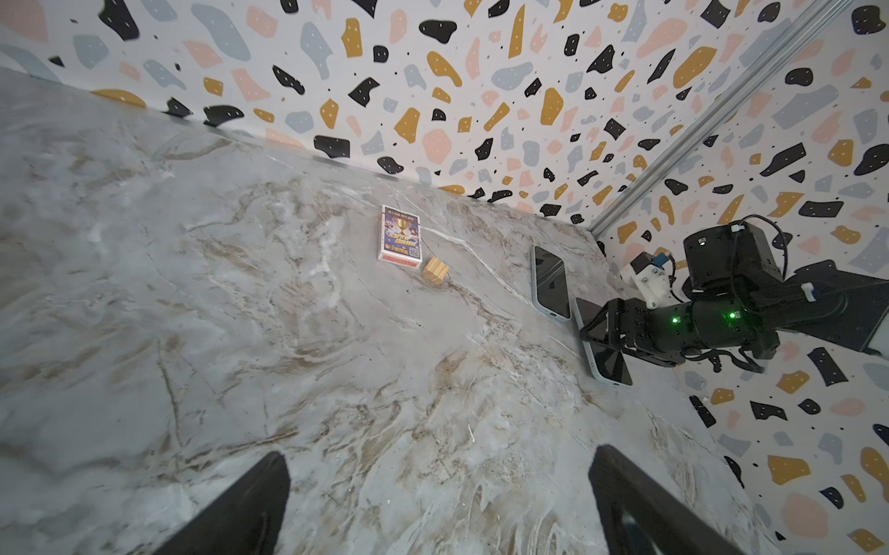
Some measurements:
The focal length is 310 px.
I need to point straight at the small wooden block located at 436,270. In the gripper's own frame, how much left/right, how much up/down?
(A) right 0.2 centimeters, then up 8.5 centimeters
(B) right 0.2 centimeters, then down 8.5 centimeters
(B)
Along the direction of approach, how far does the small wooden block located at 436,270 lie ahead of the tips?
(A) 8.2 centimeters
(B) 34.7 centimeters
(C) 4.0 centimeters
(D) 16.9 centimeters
(B)
